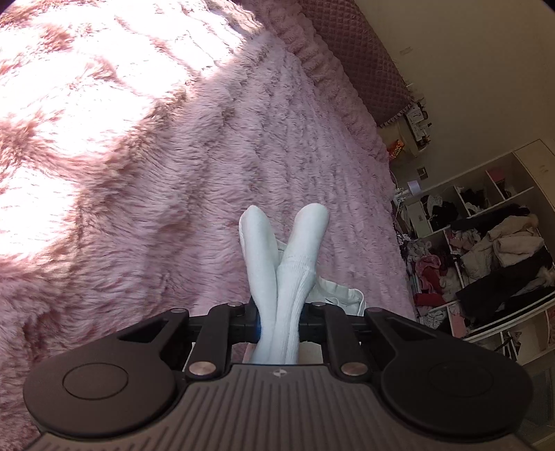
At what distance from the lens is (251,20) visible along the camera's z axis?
67.1 centimetres

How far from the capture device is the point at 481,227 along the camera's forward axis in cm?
203.1

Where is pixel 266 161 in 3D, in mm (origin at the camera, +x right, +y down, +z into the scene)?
(-17, -93, 336)

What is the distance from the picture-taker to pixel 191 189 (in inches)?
7.93

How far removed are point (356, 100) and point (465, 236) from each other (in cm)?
176.2

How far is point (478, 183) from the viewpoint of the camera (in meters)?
2.333

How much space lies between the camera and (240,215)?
0.243 meters

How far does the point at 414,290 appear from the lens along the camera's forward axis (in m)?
2.111

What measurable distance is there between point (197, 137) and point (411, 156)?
2189mm

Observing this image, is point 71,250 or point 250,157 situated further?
point 250,157

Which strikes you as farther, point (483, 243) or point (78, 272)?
point (483, 243)

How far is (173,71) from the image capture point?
0.232 m

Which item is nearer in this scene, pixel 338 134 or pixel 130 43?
pixel 130 43

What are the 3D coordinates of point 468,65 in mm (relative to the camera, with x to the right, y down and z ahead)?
(1612, -1409, 1411)

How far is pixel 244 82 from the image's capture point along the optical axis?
1.271 ft

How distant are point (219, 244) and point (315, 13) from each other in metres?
1.685

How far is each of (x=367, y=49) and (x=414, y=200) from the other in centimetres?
184.8
